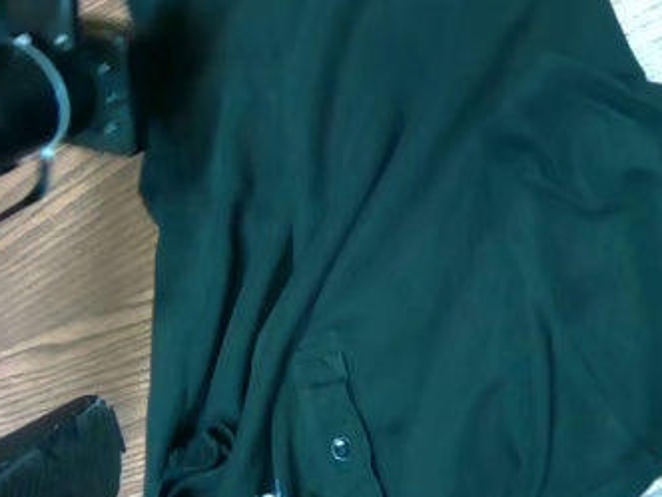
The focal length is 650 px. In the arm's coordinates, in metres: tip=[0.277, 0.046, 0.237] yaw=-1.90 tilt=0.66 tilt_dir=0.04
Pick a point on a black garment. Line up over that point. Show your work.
Black garment: at (459, 212)
Spot straight below the gripper: (548, 354)
Offset right in the picture: about -0.044 m
Offset up in the picture: about 0.071 m
Picture right, in the arm's axes = (cos(yaw), sin(yaw)) = (cos(-1.90), sin(-1.90)) = (-0.323, -0.946)
Picture up, in the arm's axes = (-sin(yaw), cos(yaw)) = (0.946, -0.323)
Move = offset right * picture right + offset up * picture up = -0.044 * (-0.323, -0.946) + 0.071 * (0.946, -0.323) = (0.081, 0.019) m
Goal = tip + move = (0.277, 0.046) + (0.081, 0.019) = (0.358, 0.065) m
Length of the move = sqrt(0.081^2 + 0.019^2) = 0.083 m
Lined up to begin with (within 0.02 m)? 0.083 >= 0.02, so no
